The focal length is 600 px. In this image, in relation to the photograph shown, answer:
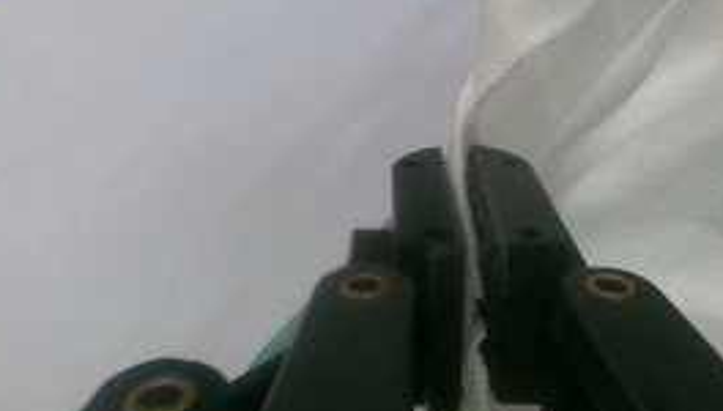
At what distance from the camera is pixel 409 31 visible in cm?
21.3

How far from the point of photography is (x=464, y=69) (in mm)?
205

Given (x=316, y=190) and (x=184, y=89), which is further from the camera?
(x=184, y=89)

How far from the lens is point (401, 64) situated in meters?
0.20

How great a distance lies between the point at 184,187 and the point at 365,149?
0.06 m

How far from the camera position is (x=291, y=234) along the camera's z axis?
0.17 m

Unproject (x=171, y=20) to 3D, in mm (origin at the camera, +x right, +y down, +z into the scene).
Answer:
(-67, -65, 225)

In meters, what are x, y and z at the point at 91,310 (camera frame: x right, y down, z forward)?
(-0.072, 0.029, 0.164)

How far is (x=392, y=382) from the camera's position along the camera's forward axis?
0.06 metres

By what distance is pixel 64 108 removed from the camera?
0.676 feet

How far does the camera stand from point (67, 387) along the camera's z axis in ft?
0.50

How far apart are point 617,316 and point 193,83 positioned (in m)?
0.17

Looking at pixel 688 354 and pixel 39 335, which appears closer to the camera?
pixel 688 354

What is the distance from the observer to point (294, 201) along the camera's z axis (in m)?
0.18

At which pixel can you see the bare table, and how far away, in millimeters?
[105,173], 189 millimeters

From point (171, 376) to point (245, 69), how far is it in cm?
15.6

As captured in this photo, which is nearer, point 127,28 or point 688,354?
point 688,354
